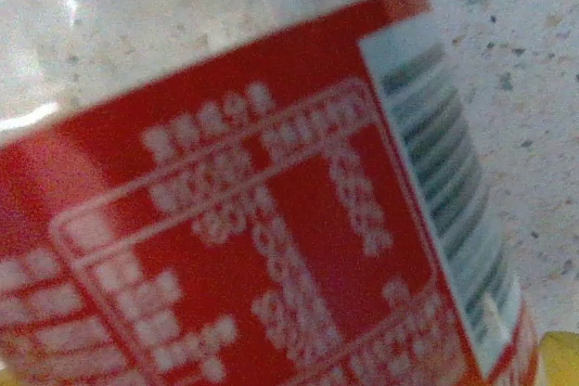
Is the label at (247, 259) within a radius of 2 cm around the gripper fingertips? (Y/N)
N

